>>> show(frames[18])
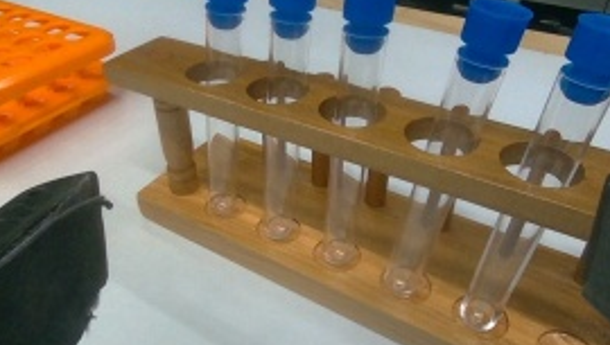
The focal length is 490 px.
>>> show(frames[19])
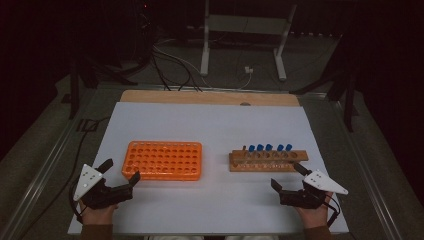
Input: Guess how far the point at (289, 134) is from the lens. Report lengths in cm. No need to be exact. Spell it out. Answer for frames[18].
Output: sixteen centimetres
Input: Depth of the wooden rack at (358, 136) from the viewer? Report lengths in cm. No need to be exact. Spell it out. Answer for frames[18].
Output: fifteen centimetres
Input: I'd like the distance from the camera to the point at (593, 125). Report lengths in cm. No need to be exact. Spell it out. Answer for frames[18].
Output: thirteen centimetres
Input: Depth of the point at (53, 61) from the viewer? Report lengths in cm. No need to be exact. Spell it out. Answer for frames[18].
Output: twenty-nine centimetres
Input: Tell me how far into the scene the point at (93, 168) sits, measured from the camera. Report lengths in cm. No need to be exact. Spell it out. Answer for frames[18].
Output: twenty-eight centimetres
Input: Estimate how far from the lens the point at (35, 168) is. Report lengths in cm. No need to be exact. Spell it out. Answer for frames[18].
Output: twenty-eight centimetres
